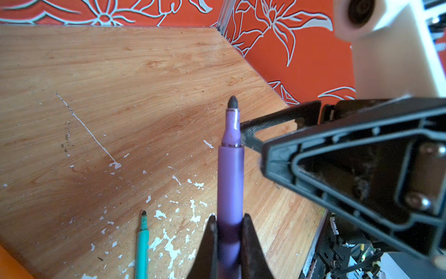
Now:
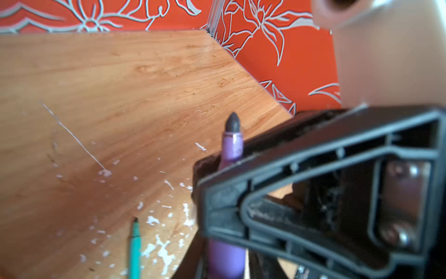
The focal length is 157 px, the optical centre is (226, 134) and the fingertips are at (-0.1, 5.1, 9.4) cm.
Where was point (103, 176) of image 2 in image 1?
[113, 168]
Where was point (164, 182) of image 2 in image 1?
[171, 177]
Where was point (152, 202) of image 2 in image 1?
[159, 197]
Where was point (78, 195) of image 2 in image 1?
[89, 186]
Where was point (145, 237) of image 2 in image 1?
[153, 231]
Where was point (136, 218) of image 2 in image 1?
[144, 211]
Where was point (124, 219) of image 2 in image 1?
[133, 212]
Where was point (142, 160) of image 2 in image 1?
[151, 154]
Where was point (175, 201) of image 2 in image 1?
[183, 197]
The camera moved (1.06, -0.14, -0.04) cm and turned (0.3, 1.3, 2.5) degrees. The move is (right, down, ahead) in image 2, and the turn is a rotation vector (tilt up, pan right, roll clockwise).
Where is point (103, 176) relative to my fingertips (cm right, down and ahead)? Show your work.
Match in image 1: (113, 168)
Lens distortion: small
Corrected for the turn = (113, 168) rotated by (-0.3, -1.3, -2.5) degrees = (109, 175)
Parallax in x = 109 - 103 = 6 px, too small to triangulate
Depth by eye ≈ 25.6 cm
Right of the camera ≈ -20.3 cm
Down from the camera ≈ 6.5 cm
Offset = (right, down, depth) - fingertips = (-20.3, 6.5, 25.6) - (-0.1, 5.1, 9.4) = (-20.2, 1.4, 16.2) cm
Would closing now pinch that exact spot? no
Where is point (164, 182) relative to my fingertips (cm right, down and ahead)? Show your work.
Match in image 1: (171, 177)
Lens distortion: small
Corrected for the turn = (171, 177) rotated by (-0.3, -1.3, -2.5) degrees = (169, 181)
Parallax in x = 169 - 164 = 5 px, too small to triangulate
Depth by eye ≈ 28.7 cm
Right of the camera ≈ -11.5 cm
Down from the camera ≈ 8.3 cm
Offset = (right, down, depth) - fingertips = (-11.5, 8.3, 28.7) - (-0.1, 5.1, 9.4) = (-11.4, 3.2, 19.3) cm
Would closing now pinch that exact spot? no
